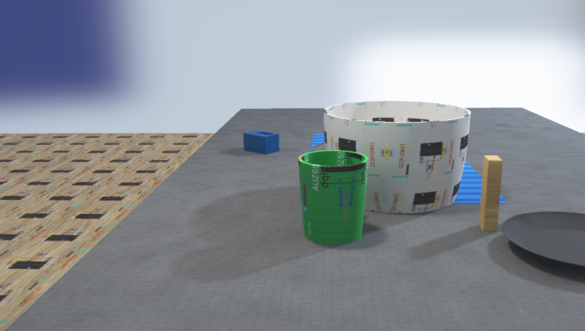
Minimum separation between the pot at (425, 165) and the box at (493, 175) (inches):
2.4 inches
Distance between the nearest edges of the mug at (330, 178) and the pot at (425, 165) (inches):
0.8 inches
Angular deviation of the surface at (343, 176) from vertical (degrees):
2°
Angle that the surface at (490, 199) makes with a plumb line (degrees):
0°
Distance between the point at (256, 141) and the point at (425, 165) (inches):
19.7 inches
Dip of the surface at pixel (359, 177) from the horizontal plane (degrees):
87°
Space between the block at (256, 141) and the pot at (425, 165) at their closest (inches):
10.2 inches
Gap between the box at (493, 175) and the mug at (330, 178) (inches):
6.2 inches
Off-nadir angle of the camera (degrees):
76°
